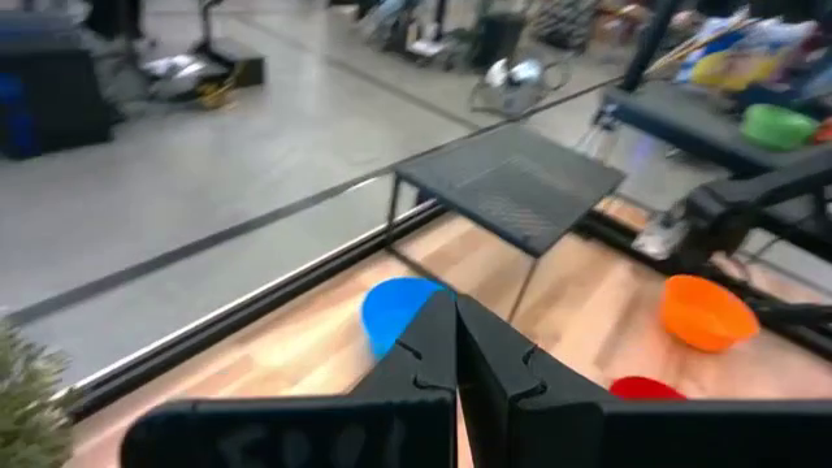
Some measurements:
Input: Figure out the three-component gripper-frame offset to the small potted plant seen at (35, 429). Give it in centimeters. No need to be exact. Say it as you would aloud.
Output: left by twenty-five centimetres, down by fifteen centimetres and forward by eleven centimetres
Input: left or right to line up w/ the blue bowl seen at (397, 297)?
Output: left
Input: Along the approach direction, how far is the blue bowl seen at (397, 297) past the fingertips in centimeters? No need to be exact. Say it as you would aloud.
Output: thirty-four centimetres
